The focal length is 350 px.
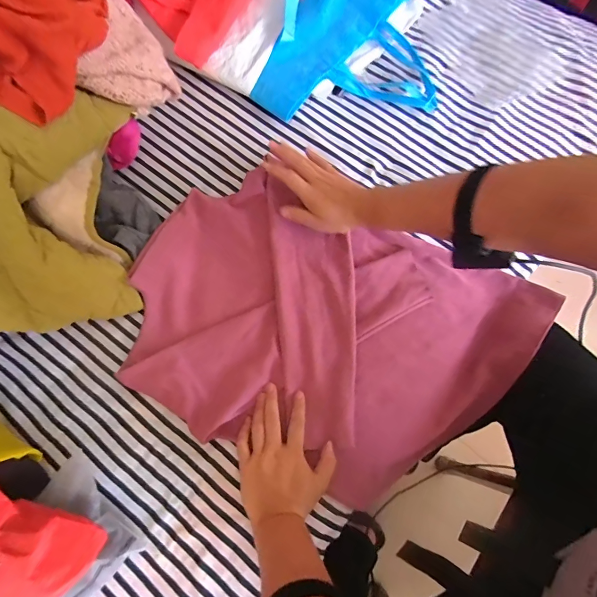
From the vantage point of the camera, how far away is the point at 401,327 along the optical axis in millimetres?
519

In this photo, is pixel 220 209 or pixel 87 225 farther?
pixel 220 209

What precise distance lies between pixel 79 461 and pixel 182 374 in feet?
0.605

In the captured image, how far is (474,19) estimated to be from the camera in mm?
732

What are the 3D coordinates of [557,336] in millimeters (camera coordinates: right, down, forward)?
(379, 59, 533)

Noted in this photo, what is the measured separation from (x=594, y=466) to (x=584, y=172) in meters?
0.396

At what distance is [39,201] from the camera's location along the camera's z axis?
1.415ft

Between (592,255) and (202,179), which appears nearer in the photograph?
(592,255)

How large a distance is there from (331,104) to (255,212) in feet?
0.888

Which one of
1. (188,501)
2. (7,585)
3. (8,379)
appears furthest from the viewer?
(8,379)

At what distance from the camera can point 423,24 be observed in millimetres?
714

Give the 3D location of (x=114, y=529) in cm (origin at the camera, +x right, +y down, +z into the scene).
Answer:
(-22.6, 28.3, 39.5)

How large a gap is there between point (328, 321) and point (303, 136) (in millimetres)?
340

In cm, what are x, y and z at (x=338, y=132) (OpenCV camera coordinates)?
(6.8, -29.3, 64.1)

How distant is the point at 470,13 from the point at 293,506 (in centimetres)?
93.7

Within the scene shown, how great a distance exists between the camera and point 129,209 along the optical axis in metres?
0.517

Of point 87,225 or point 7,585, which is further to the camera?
point 87,225

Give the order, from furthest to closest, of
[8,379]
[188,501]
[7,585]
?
[8,379]
[188,501]
[7,585]

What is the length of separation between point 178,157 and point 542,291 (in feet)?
2.034

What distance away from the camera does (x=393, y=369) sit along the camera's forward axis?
19.75 inches

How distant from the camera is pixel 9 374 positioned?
484 mm

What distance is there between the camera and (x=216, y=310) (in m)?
0.517

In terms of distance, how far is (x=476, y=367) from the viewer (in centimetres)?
51.9
